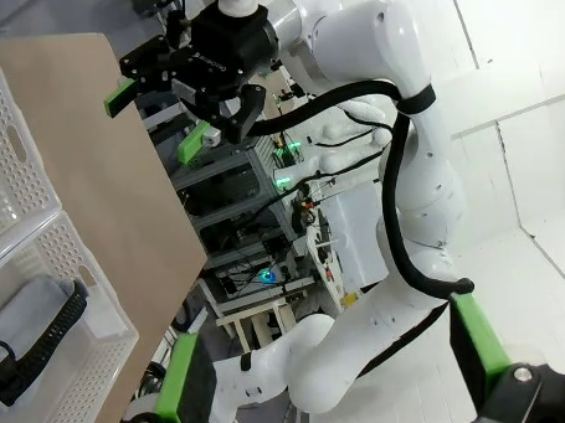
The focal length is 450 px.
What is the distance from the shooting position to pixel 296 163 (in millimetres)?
2667

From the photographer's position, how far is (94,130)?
31.54 inches

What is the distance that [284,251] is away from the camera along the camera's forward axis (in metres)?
2.881

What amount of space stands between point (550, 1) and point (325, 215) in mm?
2968

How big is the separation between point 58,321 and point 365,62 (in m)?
0.451

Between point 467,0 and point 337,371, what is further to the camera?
point 467,0

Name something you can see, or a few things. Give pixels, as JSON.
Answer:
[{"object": "pouch", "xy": [30, 339]}]

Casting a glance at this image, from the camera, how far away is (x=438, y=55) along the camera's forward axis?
372.8 cm

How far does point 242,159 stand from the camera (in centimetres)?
244.7

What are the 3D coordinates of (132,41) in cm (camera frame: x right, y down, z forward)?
(-110.7, -121.6, 299.6)

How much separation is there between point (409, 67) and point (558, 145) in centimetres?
436.0

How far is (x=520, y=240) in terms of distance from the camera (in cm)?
420.6

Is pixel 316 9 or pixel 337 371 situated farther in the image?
pixel 337 371

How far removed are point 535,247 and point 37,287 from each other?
14.592 feet

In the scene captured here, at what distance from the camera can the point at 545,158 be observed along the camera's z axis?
13.120ft

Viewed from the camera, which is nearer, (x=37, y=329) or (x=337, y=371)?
(x=37, y=329)

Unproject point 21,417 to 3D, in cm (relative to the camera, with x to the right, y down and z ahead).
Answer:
(-31.4, 24.6, 43.6)

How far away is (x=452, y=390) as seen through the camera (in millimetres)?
2988
